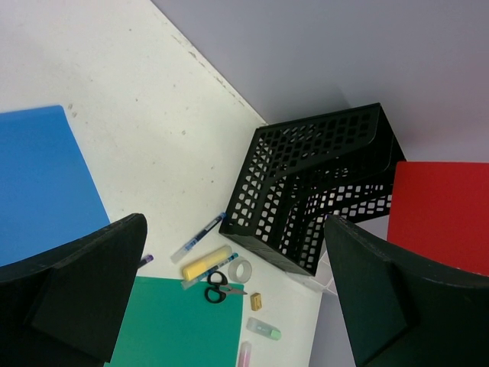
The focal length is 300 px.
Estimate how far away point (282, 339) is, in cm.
72.6
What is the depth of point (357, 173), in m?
0.556
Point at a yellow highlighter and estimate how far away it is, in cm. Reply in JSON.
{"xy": [205, 263], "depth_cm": 53.9}
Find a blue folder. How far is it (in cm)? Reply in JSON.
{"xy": [38, 191], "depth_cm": 35.9}
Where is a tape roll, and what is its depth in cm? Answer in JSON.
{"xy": [240, 269], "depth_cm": 61.0}
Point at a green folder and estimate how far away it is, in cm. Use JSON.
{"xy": [179, 325], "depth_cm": 50.4}
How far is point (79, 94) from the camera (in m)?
0.402
